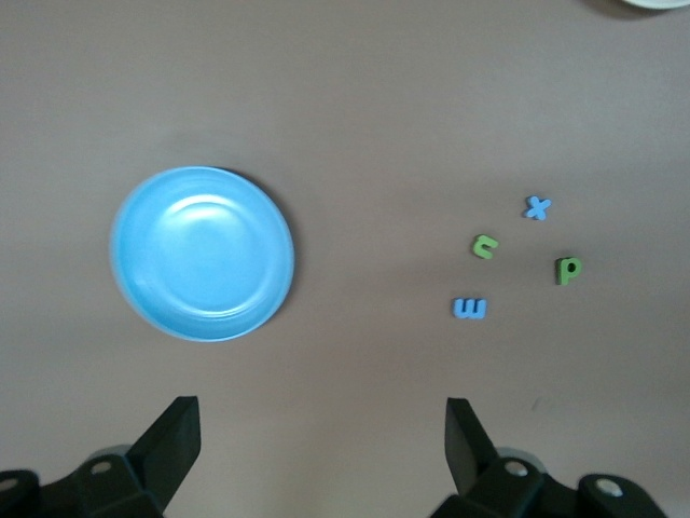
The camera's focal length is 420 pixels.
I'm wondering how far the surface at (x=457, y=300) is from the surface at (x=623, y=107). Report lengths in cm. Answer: 28.4 centimeters
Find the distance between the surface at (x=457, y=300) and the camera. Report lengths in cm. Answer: 50.1 centimeters
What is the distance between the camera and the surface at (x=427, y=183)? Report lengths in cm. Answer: 47.6 centimeters
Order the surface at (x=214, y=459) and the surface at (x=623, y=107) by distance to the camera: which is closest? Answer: the surface at (x=623, y=107)
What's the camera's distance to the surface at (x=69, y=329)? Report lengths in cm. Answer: 50.5 centimeters
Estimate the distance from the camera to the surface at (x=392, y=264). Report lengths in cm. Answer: 49.5 centimeters
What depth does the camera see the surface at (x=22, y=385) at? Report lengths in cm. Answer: 52.0 centimeters
